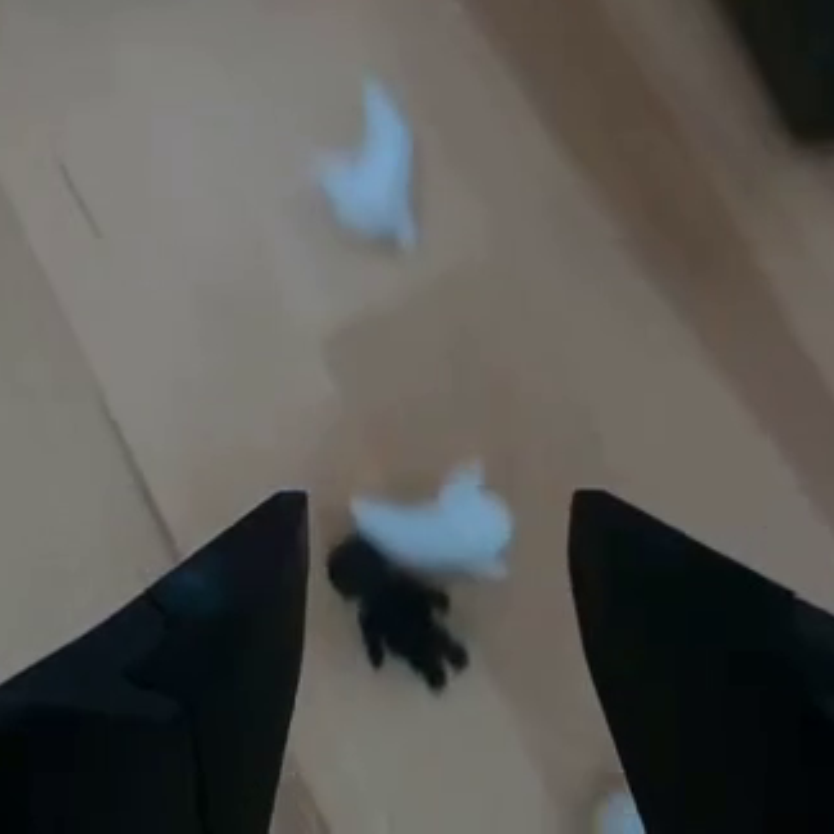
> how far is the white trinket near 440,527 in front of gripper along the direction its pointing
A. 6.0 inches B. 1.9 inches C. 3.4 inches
B
